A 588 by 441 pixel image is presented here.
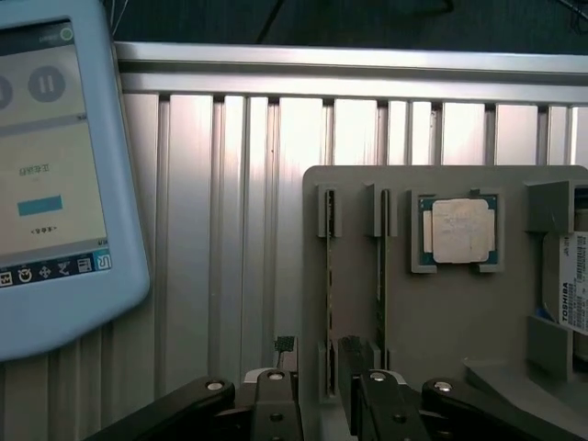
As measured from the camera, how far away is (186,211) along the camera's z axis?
0.263 metres

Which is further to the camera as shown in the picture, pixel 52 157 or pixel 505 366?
pixel 505 366

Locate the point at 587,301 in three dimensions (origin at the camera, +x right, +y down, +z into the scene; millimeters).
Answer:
(175, 46, 212)

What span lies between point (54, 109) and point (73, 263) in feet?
0.328

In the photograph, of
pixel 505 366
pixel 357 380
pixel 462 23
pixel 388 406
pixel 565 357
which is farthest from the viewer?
pixel 462 23

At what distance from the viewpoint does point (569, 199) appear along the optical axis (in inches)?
8.64

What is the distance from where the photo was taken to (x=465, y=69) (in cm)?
26.3

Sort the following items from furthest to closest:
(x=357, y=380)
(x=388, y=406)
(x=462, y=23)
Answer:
(x=462, y=23) > (x=357, y=380) > (x=388, y=406)

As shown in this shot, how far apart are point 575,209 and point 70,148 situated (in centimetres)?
32.2

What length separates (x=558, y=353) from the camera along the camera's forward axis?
0.752 ft

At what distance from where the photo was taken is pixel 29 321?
22.6cm

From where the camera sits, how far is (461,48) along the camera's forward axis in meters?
1.070

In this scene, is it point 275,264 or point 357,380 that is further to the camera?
point 275,264

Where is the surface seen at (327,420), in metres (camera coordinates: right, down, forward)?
(0.024, 0.137, 0.251)

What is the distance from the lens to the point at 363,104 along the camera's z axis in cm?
26.3

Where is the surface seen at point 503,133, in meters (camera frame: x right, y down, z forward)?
(0.155, -0.067, 0.264)

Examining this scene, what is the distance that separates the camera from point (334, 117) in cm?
26.4

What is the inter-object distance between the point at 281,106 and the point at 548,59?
0.655ft

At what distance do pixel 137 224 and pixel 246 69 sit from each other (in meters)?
0.136

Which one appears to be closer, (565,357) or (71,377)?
(565,357)

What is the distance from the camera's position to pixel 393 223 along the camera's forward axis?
0.234 metres

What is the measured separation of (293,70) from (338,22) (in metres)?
0.947
